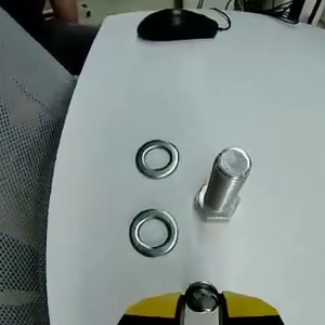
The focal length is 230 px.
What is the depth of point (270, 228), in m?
0.17
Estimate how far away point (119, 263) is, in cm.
15.4
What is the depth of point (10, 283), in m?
0.13
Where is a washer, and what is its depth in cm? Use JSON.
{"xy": [202, 298], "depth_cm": 11.8}
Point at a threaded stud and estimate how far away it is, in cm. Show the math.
Position in the image: (223, 183)
Endpoints: (209, 177), (239, 192)
Size in pixels = √((239 − 209)² + (192 − 177)²) = 34 px
Real size ≈ 1.9 cm
Distance from the camera = focal length × real size / size in pixels = 230 × 1.9 / 34 = 12.9 cm
